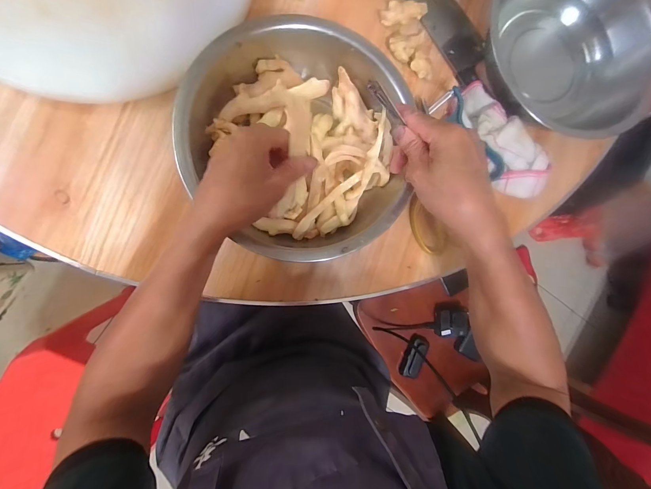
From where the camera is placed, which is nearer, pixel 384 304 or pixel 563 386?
pixel 563 386

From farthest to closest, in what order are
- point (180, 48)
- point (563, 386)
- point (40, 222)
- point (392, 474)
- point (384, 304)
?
point (384, 304), point (180, 48), point (40, 222), point (563, 386), point (392, 474)

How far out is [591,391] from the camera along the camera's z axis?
119.1cm

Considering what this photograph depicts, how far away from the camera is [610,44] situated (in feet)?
1.498

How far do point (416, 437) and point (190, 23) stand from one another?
22.17 inches

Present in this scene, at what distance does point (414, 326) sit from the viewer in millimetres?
780

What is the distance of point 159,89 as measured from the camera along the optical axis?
1.314 feet

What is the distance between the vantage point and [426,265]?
448 mm

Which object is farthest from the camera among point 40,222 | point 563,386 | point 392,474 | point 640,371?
point 640,371

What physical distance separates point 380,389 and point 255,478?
13.00 inches

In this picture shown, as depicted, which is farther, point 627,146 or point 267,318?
point 627,146

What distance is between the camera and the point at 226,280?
403mm

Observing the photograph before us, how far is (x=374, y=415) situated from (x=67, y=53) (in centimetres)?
53.6

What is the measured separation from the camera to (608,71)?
1.512ft

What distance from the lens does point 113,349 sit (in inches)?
10.76

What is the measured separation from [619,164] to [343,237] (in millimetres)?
890

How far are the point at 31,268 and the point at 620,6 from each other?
1.534 m

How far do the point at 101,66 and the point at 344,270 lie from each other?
412 mm

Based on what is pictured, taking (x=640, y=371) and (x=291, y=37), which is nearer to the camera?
(x=291, y=37)

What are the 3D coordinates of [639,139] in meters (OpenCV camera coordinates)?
(0.798, -0.266, 0.755)

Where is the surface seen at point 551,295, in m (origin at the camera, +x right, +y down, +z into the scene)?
(1.050, 0.236, 1.382)

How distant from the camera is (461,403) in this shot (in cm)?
79.2

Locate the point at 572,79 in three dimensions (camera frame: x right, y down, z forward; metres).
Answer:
(0.398, -0.266, 0.480)
